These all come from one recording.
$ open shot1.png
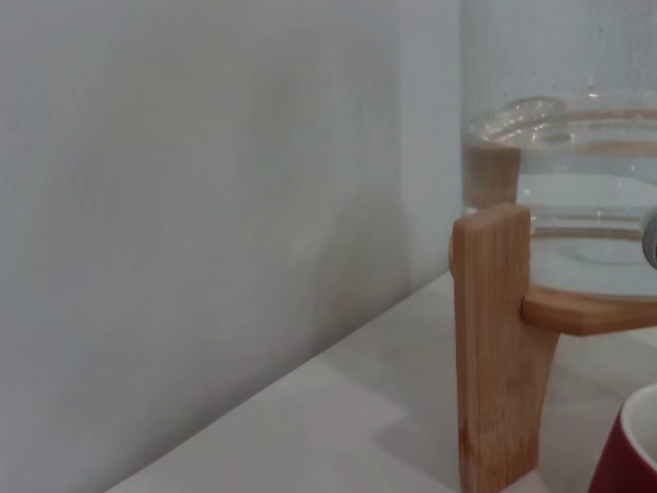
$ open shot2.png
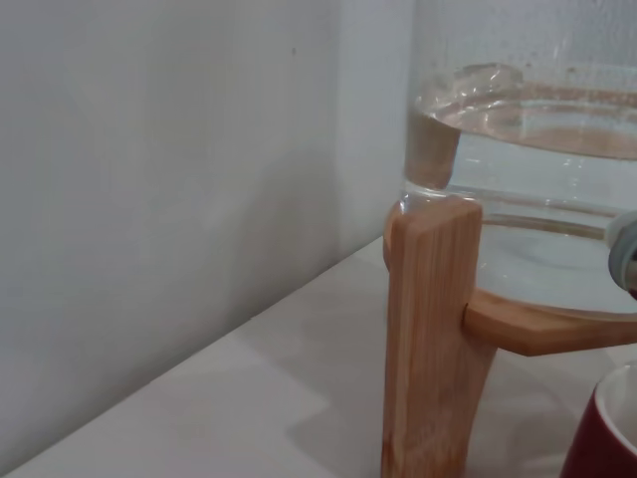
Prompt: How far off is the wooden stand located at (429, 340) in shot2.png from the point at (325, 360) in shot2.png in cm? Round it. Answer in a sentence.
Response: A string stretched from the point at (325, 360) in shot2.png to the wooden stand located at (429, 340) in shot2.png would measure 14 cm.

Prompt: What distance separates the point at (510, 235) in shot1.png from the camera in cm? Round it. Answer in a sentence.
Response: The point at (510, 235) in shot1.png is at a depth of 26 cm.

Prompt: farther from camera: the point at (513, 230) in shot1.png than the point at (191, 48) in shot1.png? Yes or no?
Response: No.

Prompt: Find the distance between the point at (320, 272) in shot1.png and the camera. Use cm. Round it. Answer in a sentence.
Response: The distance between the lens and the point at (320, 272) in shot1.png is 43 cm.

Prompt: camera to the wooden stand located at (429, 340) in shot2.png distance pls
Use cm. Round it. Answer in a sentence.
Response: The wooden stand located at (429, 340) in shot2.png sits 23 cm from the camera.

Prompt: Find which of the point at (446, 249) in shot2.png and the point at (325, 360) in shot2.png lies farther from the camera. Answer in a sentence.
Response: Out of the point at (446, 249) in shot2.png and the point at (325, 360) in shot2.png, the one further from the camera is the point at (325, 360) in shot2.png.

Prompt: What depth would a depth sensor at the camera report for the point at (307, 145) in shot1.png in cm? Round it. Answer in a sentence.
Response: From the lens, the point at (307, 145) in shot1.png is about 40 cm away.

